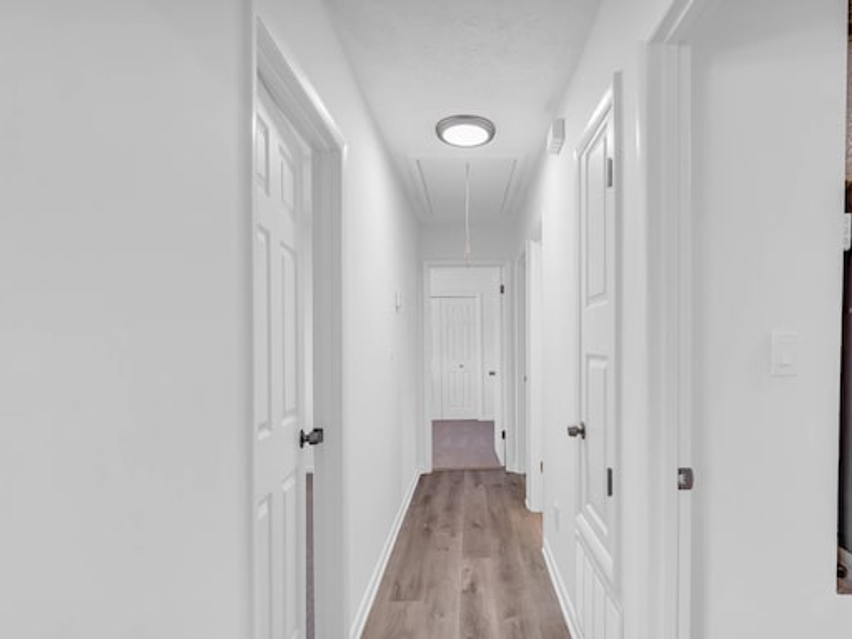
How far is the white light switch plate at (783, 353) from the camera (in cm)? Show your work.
Edge pixels: (783, 331), (783, 376)
Actual span: about 11.8 cm
Apparent span = 376 - 331 = 45 px
Focal length: about 530 px
Depth = focal length * actual span / apparent span = 530 * 11.8 / 45 = 139.0 cm
